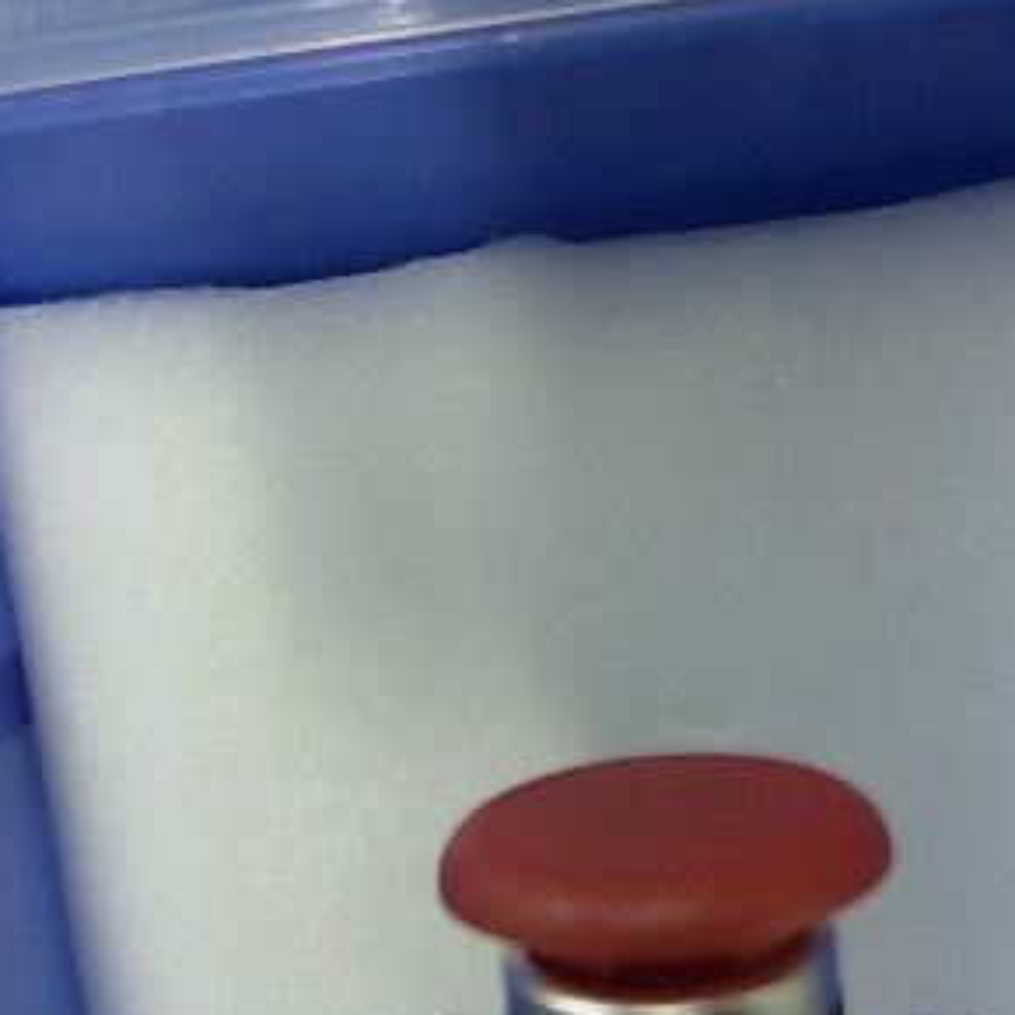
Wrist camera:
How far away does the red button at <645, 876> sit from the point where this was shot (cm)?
14 centimeters
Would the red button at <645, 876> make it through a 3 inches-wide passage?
yes
